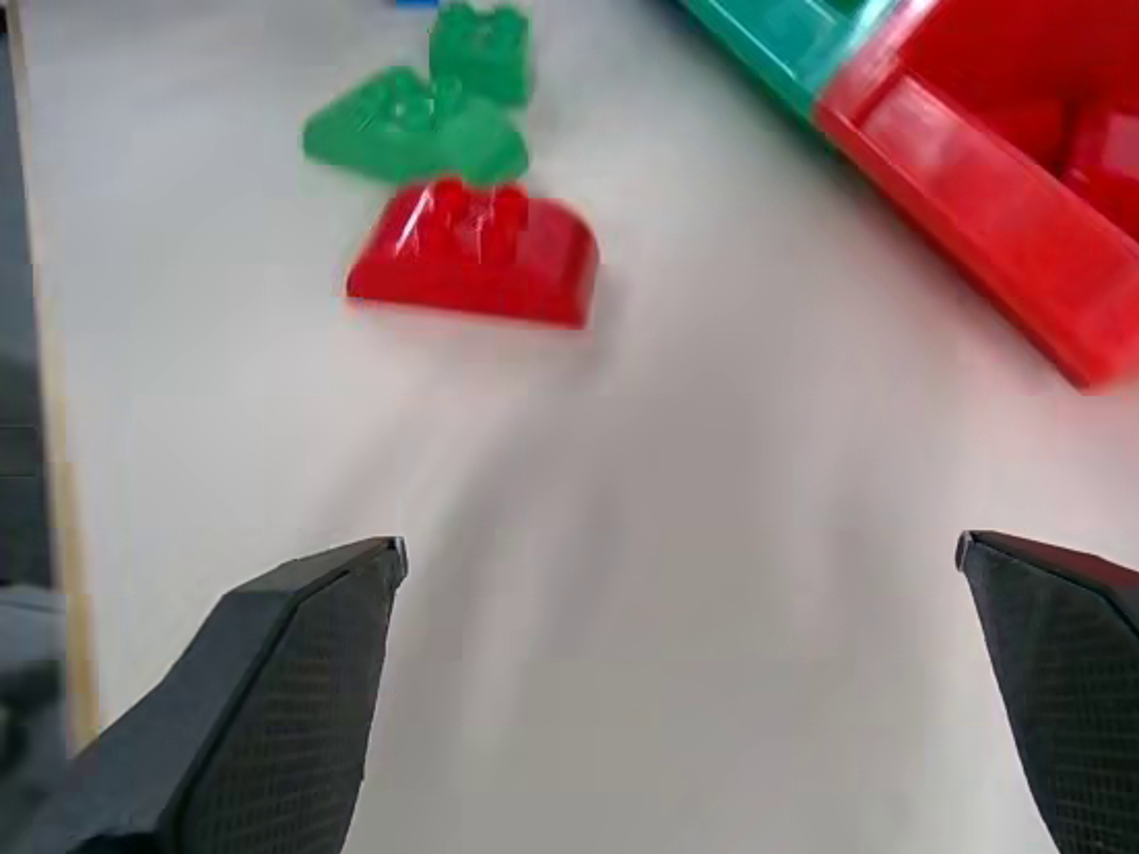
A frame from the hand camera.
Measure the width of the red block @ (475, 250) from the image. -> 1.3 inches.
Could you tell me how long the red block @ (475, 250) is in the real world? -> 2.3 inches.
